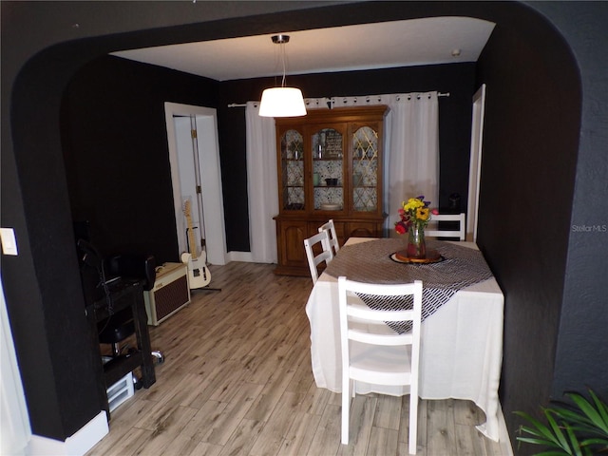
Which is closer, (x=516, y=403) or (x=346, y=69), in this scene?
(x=516, y=403)

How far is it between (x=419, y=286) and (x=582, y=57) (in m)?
1.08

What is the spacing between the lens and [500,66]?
8.95 feet

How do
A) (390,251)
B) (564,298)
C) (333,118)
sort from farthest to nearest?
(333,118)
(390,251)
(564,298)

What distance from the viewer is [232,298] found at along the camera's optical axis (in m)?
4.32

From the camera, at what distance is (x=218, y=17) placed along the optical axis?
4.53 ft

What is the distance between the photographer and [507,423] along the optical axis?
2121 millimetres

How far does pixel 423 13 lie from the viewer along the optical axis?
4.55 feet

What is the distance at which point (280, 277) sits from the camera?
497 centimetres

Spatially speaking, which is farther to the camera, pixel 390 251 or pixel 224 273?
pixel 224 273

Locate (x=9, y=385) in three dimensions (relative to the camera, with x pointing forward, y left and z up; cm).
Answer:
(199, 145, -77)

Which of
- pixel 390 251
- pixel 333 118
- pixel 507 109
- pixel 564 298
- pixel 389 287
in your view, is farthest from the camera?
pixel 333 118

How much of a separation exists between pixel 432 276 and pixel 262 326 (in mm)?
1733

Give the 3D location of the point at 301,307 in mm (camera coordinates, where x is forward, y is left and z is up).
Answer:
(4035, 24, -791)

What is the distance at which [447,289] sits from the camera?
228 cm

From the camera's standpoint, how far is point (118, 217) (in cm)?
365

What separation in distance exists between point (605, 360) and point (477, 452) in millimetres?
1065

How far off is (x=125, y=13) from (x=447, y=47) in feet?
10.1

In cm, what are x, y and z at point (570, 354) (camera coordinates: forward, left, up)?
(135, -89, -42)

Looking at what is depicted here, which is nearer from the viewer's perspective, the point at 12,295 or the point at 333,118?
the point at 12,295

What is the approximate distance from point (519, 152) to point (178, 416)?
7.96 feet

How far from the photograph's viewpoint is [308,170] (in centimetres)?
478

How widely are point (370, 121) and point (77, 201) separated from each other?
9.72 feet
